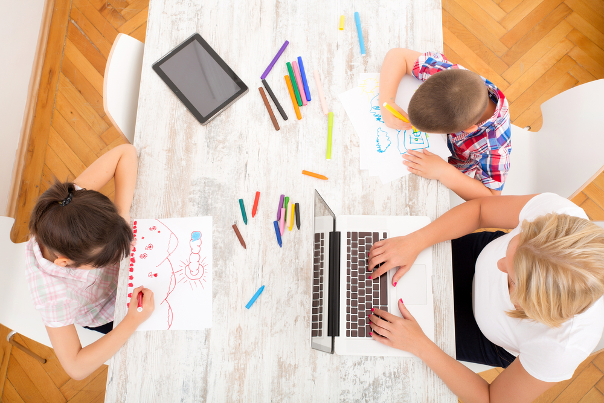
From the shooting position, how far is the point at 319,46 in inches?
41.5

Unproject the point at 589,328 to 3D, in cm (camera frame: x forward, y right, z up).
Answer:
(72, 62, -27)

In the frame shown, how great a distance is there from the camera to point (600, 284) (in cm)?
63

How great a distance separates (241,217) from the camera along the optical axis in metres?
0.95

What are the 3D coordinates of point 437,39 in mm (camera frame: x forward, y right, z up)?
(1049, 430, 514)

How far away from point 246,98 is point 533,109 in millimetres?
1609

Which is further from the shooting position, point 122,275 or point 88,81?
point 88,81

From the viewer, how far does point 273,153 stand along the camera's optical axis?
991 mm

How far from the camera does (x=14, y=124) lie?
178 cm

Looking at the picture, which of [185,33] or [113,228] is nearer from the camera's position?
[113,228]

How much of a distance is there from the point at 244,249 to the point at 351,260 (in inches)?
11.7

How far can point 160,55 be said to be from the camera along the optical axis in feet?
3.49

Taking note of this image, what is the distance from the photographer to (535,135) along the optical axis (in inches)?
46.4

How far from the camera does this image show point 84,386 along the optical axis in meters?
1.54

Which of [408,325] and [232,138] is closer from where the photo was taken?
[408,325]

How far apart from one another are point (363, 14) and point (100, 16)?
1722 millimetres

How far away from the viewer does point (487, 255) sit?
3.14ft

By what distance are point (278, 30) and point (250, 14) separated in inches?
4.3

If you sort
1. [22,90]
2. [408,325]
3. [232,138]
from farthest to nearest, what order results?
[22,90] > [232,138] > [408,325]

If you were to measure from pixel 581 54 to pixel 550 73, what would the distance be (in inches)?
8.2

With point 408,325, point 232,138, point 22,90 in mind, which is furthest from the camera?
point 22,90

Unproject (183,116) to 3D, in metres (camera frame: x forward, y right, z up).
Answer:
(1.02, -0.37, 0.26)

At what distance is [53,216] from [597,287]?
3.87ft
